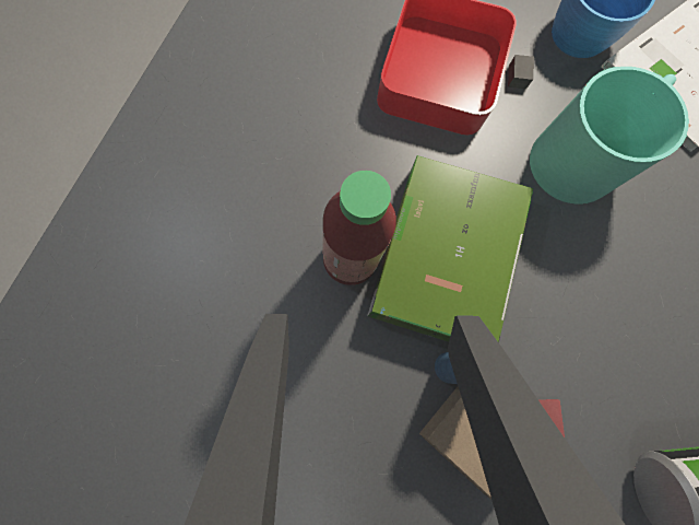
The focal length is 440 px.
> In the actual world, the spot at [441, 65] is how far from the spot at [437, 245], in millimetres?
~206 mm
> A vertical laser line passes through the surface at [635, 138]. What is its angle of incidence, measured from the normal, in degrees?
~90°
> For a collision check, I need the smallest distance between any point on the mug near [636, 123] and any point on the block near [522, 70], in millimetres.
~48 mm
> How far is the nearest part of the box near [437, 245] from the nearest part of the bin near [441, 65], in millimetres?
~53 mm
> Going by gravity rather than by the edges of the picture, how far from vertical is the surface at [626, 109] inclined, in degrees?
~0°
